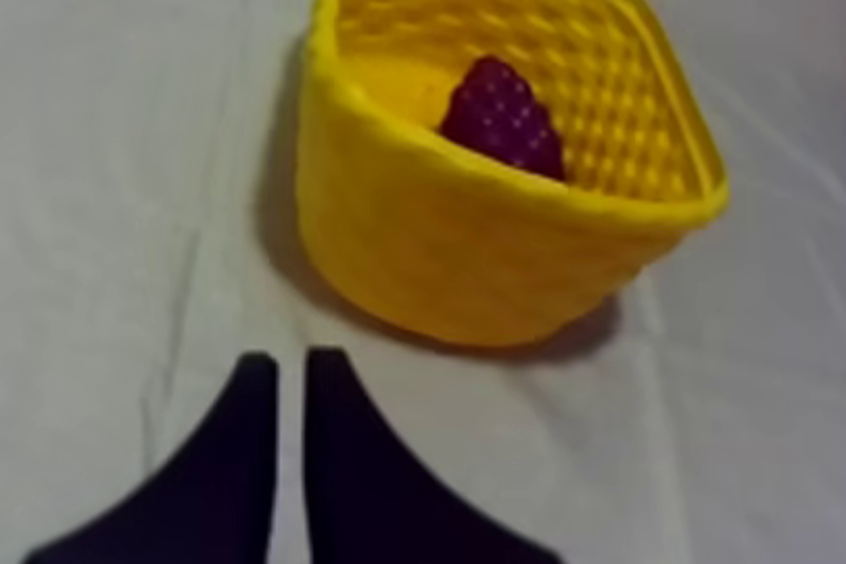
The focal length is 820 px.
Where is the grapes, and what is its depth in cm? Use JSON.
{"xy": [506, 111], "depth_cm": 39.8}
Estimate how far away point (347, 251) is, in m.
0.316
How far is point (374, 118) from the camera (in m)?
0.267
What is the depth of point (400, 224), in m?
0.291
